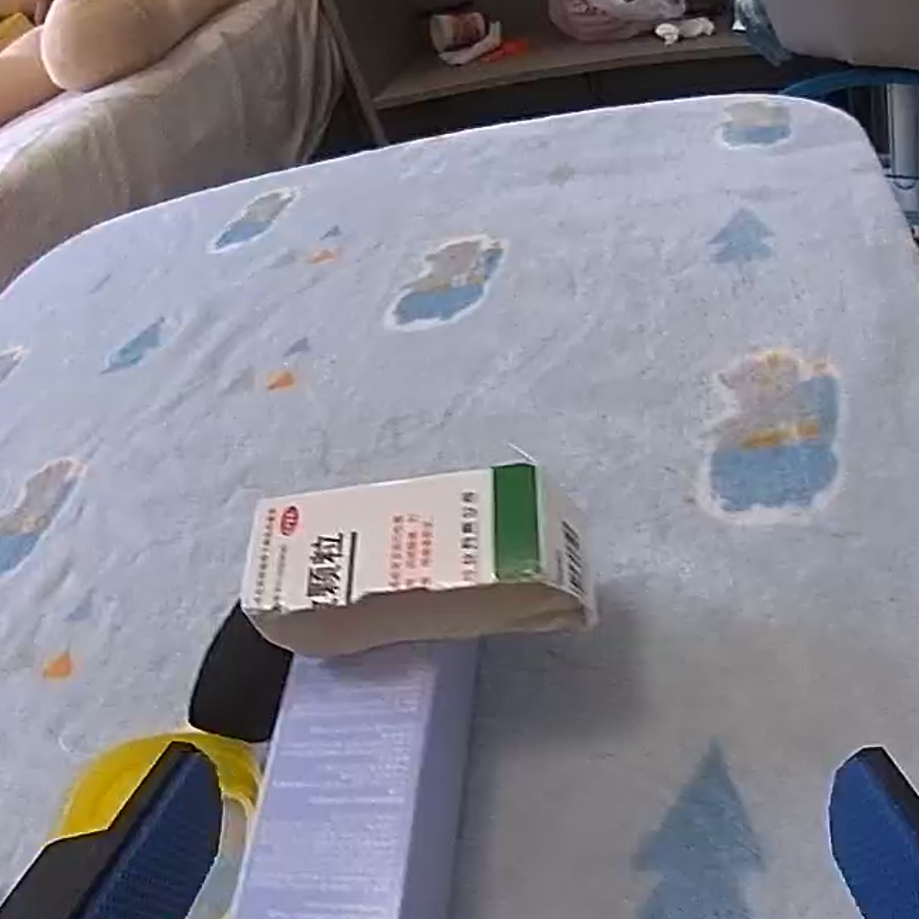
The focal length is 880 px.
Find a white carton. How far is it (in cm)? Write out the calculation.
Position in the image: (421, 566)
Edge pixels: (243, 579), (581, 538)
Size in the image = √((581 − 243)² + (579 − 538)²) = 340 px
Actual size ≈ 8.7 cm
Distance = focal length × actual size / size in the image = 880 × 8.7 / 340 = 22.5 cm
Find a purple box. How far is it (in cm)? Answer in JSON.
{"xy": [357, 837], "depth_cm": 19.1}
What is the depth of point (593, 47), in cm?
117.9
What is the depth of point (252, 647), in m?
0.23
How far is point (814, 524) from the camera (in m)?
0.27
